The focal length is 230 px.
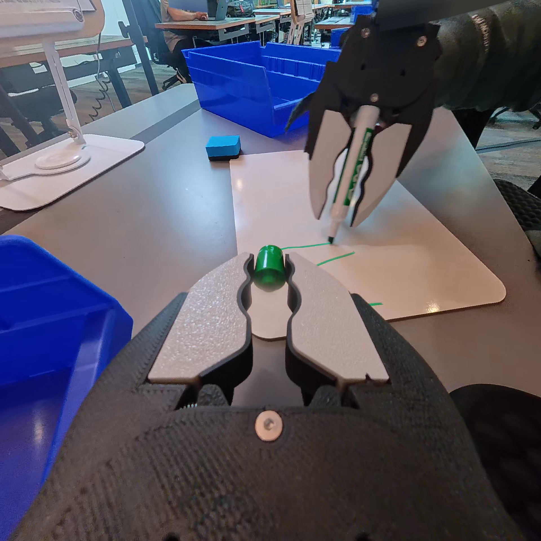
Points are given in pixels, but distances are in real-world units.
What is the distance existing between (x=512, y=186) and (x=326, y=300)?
1.397 feet

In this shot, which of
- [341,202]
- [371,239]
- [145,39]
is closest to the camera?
[341,202]

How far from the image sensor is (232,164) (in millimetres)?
359

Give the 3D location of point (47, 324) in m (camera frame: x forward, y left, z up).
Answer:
(0.132, 0.130, -0.031)

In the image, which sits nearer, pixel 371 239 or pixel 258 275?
pixel 258 275

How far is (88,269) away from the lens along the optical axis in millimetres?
224

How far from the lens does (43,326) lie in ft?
0.44

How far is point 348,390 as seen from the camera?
62 mm

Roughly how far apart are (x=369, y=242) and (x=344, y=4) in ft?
15.98

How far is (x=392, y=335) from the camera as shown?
0.250 feet

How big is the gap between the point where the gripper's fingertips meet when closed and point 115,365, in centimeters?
9.7

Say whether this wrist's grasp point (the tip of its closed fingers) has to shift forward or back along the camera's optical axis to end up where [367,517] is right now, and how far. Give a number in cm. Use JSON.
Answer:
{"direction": "back", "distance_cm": 10.6}

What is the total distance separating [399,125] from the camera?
188 millimetres

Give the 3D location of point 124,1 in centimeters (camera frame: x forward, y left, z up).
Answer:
(60.5, 38.8, 71.6)

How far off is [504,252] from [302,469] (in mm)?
299

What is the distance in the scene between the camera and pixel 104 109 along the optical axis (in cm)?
266.6

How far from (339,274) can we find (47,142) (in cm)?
58.5

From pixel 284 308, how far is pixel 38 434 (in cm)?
17.4

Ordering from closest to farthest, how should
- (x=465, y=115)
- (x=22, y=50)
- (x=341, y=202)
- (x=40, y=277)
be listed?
(x=40, y=277) → (x=341, y=202) → (x=465, y=115) → (x=22, y=50)

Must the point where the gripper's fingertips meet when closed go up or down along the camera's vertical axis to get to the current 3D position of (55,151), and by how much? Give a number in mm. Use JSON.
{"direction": "up", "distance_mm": 190}

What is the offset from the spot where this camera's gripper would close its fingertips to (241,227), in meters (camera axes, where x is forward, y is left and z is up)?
(0.116, 0.032, 0.040)

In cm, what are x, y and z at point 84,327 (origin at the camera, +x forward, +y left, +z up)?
(12.9, 10.6, -3.2)

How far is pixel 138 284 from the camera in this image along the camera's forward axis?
0.691 ft

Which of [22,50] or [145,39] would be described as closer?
[22,50]

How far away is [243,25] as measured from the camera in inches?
121.81

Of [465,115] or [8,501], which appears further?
[465,115]

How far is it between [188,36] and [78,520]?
13.498 ft
